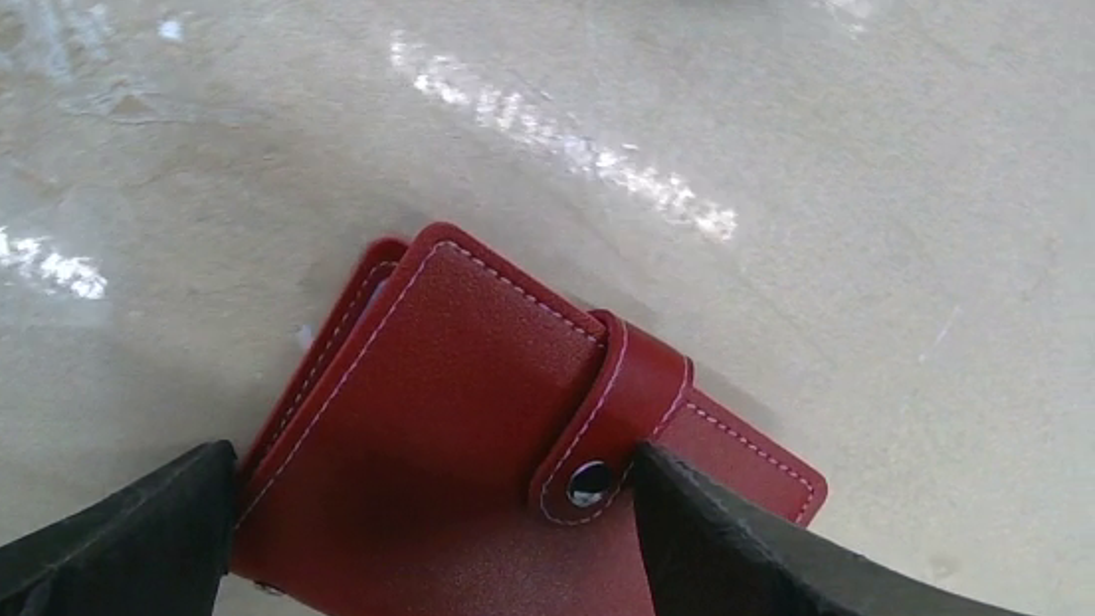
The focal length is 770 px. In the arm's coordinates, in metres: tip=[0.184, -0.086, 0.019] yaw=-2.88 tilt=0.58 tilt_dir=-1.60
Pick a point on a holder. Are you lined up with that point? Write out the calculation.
Holder: pixel (462, 543)
Where the gripper would land: (431, 458)
Error right in the image ≈ 0.006 m
Error up in the image ≈ -0.014 m
Image right, in the arm's axes = (cos(yaw), sin(yaw)) = (cos(-2.88), sin(-2.88)) = (-0.966, -0.259)
Image up, in the arm's axes = (-sin(yaw), cos(yaw)) = (0.259, -0.966)
Move = error right × image right + error up × image up = 0.006 × (-0.966, -0.259) + (-0.014) × (0.259, -0.966) = (-0.009, 0.012) m
Goal = tip + move = (0.184, -0.086) + (-0.009, 0.012) = (0.175, -0.074) m
Length of the move = √((-0.009)² + 0.012²) = 0.015 m
Lined up (within 0.02 m)? 0.015 < 0.02, so yes
